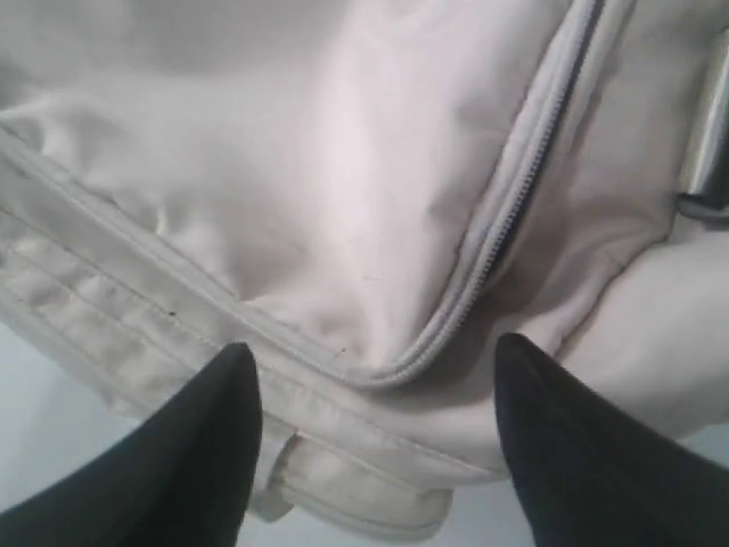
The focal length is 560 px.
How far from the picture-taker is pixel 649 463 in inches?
2.86

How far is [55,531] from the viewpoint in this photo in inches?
2.46

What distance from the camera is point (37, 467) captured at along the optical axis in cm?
32.2

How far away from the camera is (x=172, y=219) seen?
208 millimetres

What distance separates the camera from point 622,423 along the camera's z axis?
8.1 cm

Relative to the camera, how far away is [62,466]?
0.319m

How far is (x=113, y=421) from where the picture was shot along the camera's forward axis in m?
0.320

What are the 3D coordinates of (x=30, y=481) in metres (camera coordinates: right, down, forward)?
(-0.188, 0.133, 0.321)

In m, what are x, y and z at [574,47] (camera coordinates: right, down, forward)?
(0.048, -0.046, 0.129)

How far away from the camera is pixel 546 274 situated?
0.523 ft

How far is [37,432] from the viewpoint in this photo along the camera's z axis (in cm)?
32.6

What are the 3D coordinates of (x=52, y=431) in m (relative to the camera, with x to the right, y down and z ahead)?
(-0.177, 0.105, 0.324)
